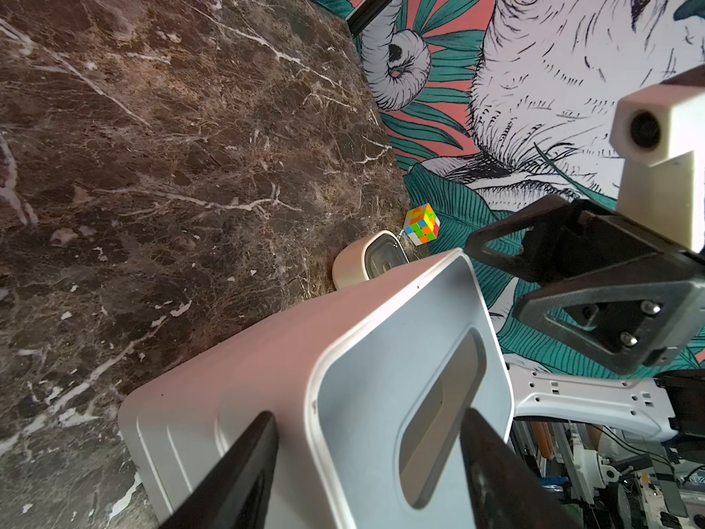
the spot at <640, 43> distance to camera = 0.468 meters
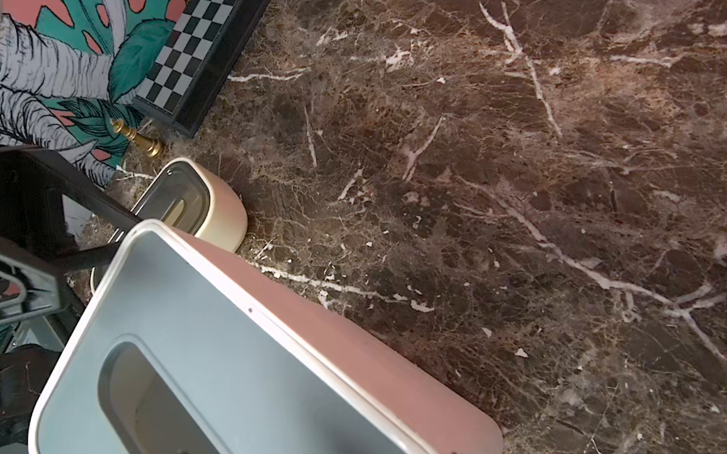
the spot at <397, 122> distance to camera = 0.430 meters
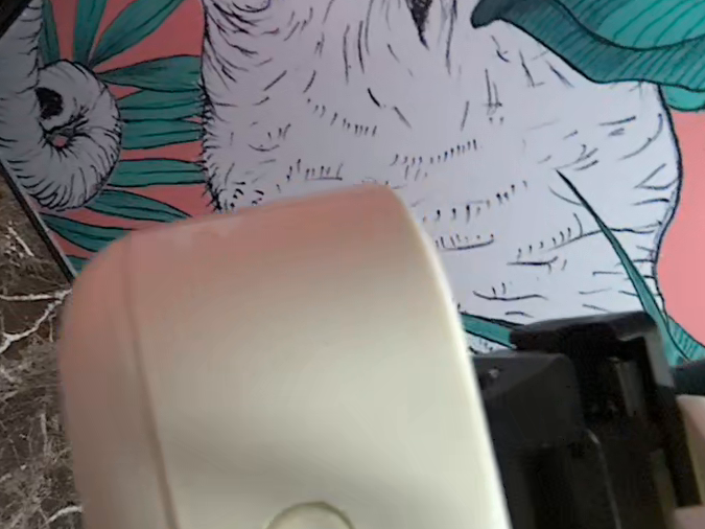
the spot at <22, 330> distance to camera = 0.685 meters
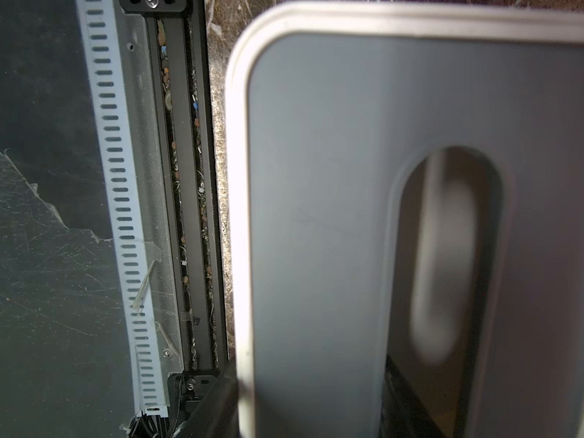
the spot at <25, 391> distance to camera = 0.365 meters
